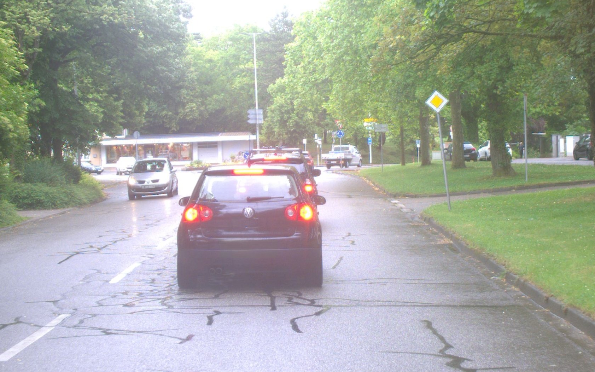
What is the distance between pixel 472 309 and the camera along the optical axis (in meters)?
12.3

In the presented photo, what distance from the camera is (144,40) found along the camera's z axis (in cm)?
4795

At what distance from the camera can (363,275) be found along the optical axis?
52.6ft

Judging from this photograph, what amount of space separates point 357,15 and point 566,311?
146 feet

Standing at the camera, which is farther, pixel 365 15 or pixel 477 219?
pixel 365 15

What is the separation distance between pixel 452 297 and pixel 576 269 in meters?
1.64

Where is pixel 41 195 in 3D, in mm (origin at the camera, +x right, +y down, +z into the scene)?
(-8760, 317, 41463)

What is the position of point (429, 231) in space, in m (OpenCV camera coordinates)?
(2.69, 0.92, 24.67)

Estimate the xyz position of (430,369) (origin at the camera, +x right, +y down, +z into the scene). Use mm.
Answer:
(980, 1340, 8902)

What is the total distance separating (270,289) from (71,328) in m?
3.95

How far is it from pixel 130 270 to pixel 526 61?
84.6 feet

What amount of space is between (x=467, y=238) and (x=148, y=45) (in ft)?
89.2

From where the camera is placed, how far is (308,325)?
11.2 m

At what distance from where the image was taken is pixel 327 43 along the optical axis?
59.4 m

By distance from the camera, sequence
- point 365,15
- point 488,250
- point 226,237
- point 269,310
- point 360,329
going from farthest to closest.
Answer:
point 365,15
point 488,250
point 226,237
point 269,310
point 360,329

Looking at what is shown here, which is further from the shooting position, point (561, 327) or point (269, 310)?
point (269, 310)

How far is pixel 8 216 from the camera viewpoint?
30.9 metres

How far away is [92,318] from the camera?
1189 centimetres

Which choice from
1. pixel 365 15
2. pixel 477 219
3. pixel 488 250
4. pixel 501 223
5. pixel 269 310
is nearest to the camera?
pixel 269 310

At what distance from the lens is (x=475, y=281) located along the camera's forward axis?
15.2m

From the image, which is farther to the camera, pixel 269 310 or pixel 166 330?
pixel 269 310

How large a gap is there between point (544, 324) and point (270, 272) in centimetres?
364

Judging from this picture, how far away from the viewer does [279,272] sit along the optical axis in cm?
1371
